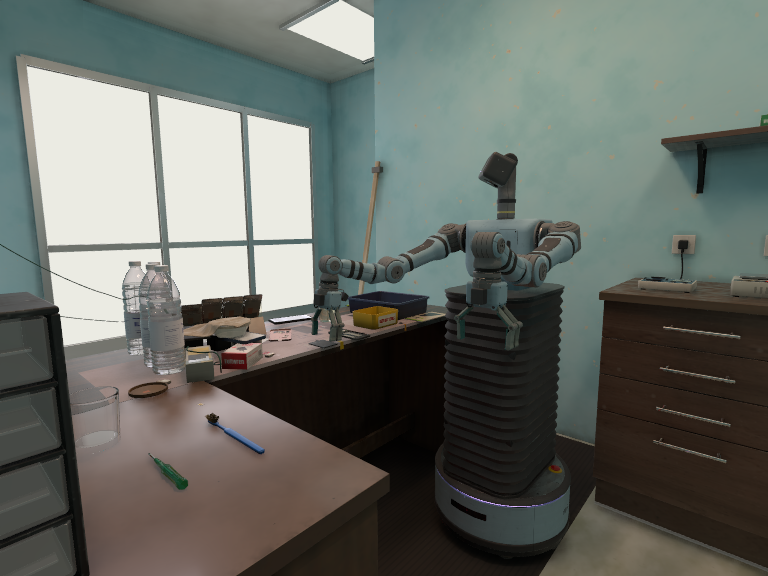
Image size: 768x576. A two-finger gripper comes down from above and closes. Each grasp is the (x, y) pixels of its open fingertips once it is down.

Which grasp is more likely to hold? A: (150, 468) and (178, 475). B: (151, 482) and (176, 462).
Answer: B

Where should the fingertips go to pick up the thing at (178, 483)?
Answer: [[157, 479], [180, 469]]

